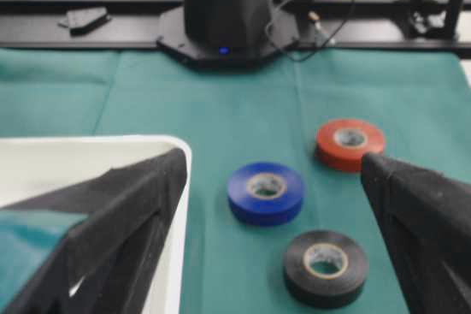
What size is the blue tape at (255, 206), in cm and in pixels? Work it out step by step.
Actual size ≈ 7.1 cm
Endpoints: (228, 194), (303, 194)
Apparent size = 303 - 228 = 75 px
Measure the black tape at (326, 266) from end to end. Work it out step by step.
Actual size ≈ 6.9 cm
Endpoints: (284, 269), (367, 269)
Apparent size = 367 - 284 = 83 px
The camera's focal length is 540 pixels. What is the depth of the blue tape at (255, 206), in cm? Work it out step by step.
Depth = focal length * actual size / apparent size = 540 * 7.1 / 75 = 51.1 cm
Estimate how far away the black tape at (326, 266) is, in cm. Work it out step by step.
Depth = focal length * actual size / apparent size = 540 * 6.9 / 83 = 44.9 cm
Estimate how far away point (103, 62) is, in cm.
75.0
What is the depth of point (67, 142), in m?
0.513
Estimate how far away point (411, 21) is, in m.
0.888
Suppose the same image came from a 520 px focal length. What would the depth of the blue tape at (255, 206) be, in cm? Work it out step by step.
Depth = focal length * actual size / apparent size = 520 * 7.1 / 75 = 49.2 cm
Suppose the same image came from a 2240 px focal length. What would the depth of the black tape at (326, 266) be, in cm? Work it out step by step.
Depth = focal length * actual size / apparent size = 2240 * 6.9 / 83 = 186.2 cm
